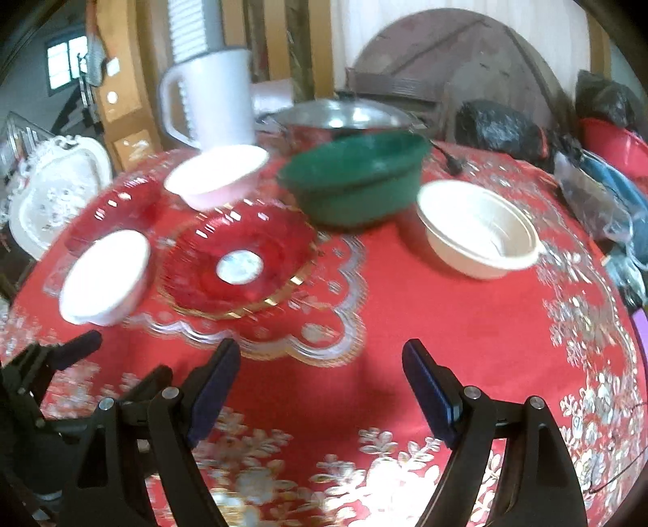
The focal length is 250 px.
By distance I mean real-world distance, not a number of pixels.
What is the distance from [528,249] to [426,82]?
32.90 inches

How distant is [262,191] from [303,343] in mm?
250

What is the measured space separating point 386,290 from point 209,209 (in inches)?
10.16

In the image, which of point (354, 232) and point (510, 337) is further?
point (354, 232)

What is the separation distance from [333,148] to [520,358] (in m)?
0.33

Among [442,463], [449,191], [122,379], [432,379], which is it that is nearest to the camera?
[432,379]

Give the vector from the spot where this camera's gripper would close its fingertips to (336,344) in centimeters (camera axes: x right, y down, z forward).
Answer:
(1.1, 1.6, 5.7)

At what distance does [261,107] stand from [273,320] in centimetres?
96.7

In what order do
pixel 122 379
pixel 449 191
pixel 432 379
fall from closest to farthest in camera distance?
pixel 432 379 → pixel 122 379 → pixel 449 191

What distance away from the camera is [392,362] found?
174 mm

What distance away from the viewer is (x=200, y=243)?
9.90 inches

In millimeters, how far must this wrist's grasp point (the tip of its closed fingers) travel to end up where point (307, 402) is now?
59

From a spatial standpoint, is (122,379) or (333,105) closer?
(122,379)

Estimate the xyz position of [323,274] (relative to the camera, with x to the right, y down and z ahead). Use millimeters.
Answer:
(2, -1, 235)

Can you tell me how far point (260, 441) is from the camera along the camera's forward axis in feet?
0.45

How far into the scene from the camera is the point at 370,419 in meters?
0.15

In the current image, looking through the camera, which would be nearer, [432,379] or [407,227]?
[432,379]

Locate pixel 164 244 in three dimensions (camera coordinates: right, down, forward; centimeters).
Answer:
(-20.6, -4.1, 28.0)

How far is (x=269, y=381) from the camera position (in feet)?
0.55

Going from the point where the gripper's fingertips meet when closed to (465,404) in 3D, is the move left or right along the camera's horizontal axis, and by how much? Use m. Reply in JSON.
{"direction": "right", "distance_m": 0.047}

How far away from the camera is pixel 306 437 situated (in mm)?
140

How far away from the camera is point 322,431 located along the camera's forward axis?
0.468 feet

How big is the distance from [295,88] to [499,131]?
763 mm

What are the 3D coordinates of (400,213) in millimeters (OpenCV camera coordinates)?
(99, -77, 296)

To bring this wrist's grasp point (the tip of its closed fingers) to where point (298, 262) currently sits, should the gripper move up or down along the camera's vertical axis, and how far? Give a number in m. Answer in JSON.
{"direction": "up", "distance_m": 0.048}

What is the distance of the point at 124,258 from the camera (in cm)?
23.3

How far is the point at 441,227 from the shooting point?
199 millimetres
